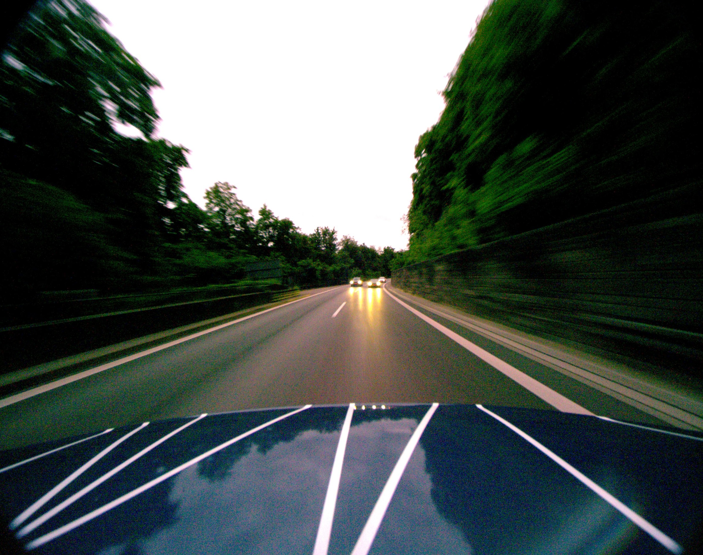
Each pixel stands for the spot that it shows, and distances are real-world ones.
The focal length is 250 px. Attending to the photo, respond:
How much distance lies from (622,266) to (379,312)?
8.59 meters

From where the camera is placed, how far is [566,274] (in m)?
4.88

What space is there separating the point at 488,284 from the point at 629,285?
4183 millimetres

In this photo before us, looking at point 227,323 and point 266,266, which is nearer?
point 227,323

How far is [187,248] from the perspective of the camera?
2776cm

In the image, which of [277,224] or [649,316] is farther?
[277,224]

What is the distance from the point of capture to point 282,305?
1530 centimetres

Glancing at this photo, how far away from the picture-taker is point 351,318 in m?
10.1

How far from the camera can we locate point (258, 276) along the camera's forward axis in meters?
22.5

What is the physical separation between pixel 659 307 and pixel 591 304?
1010 millimetres

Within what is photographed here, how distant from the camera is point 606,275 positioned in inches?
161

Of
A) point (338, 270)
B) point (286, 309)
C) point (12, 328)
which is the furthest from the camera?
point (338, 270)

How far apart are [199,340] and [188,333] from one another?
2.27 ft

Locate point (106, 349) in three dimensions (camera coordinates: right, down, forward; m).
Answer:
(-5.57, 1.56, 5.59)

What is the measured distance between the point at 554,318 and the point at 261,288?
537 inches

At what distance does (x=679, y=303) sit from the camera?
10.3 ft

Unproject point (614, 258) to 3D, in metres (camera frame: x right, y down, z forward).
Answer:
(4.23, -0.36, 3.99)

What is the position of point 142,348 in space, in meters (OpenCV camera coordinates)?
(-4.99, 1.61, 5.86)

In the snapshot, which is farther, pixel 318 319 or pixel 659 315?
pixel 318 319

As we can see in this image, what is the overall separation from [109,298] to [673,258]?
55.3ft

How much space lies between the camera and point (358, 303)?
16.4 metres

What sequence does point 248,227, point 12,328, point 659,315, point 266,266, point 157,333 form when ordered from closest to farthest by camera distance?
point 659,315
point 157,333
point 12,328
point 266,266
point 248,227

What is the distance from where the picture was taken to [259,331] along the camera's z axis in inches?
318
